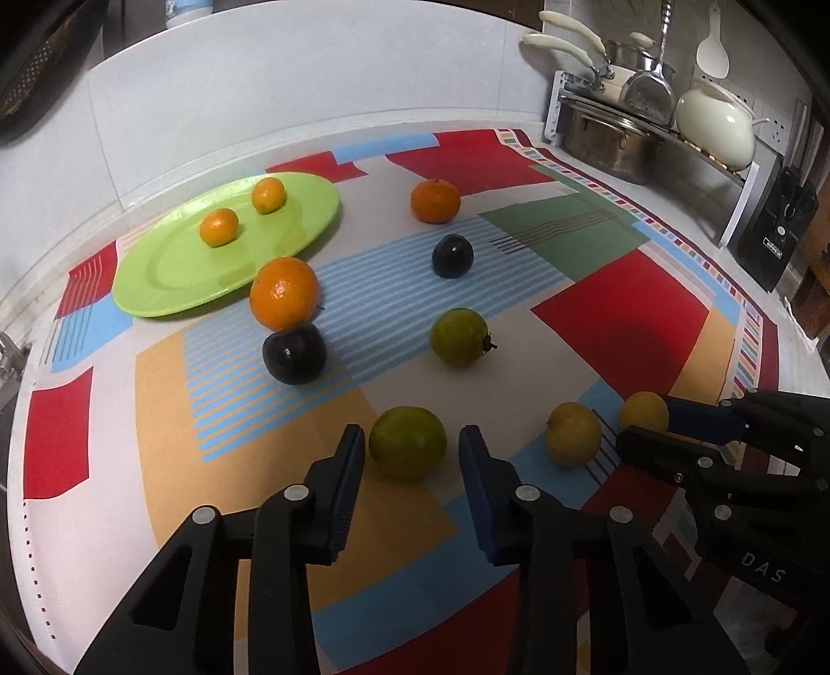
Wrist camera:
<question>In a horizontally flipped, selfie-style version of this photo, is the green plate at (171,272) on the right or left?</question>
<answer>right</answer>
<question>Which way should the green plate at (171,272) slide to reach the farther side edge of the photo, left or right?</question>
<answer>right</answer>
